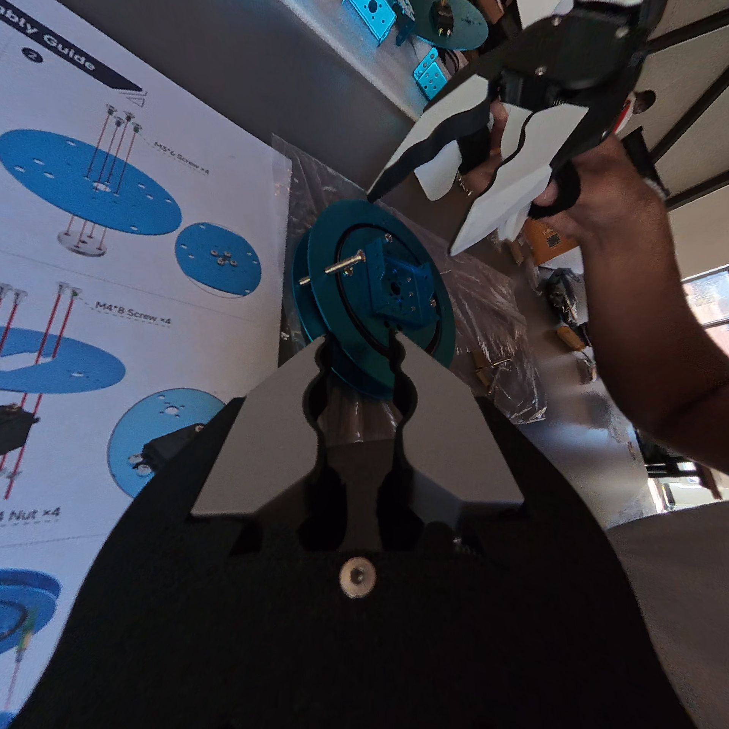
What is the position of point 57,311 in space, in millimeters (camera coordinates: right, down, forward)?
(-96, -17, 96)

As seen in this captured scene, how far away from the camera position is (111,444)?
0.096 m

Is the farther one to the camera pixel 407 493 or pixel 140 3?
pixel 140 3

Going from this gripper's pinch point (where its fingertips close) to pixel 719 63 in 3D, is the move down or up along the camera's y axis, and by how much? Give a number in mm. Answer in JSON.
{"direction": "up", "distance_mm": 4233}

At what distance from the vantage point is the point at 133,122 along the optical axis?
0.126 meters

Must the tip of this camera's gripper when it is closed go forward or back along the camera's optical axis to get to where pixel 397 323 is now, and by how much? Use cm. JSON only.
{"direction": "forward", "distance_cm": 2.2}

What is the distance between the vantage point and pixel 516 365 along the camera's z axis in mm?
322

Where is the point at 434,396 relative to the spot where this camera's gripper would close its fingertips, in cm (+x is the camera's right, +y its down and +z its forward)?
(2.2, 2.4, -5.8)

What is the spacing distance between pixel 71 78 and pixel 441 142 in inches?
7.40

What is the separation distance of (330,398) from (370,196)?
0.140m

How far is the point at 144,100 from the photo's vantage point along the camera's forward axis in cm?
13.2

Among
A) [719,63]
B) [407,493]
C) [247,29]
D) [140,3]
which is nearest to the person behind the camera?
[407,493]

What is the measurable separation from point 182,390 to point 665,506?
6244mm

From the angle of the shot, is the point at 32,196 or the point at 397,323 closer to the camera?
the point at 32,196

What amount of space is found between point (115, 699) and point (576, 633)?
6.2 centimetres

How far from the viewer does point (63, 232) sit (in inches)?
4.01

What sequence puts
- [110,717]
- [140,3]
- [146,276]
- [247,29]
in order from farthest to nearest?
1. [247,29]
2. [140,3]
3. [146,276]
4. [110,717]

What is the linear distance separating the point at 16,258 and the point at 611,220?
0.341 m

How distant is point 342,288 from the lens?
15.3 cm

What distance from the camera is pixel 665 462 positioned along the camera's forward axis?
1.745 metres

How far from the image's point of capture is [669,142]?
15.646ft

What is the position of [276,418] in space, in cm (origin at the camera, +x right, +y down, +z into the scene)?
(-2.5, 1.5, 8.6)

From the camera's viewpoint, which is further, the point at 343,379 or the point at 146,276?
the point at 343,379

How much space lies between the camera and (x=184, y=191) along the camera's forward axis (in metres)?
0.133

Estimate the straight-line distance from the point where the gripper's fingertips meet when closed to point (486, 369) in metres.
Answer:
0.159

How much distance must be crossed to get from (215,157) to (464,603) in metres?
0.192

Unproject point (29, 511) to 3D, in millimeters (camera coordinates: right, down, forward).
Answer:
(-90, 39, 82)
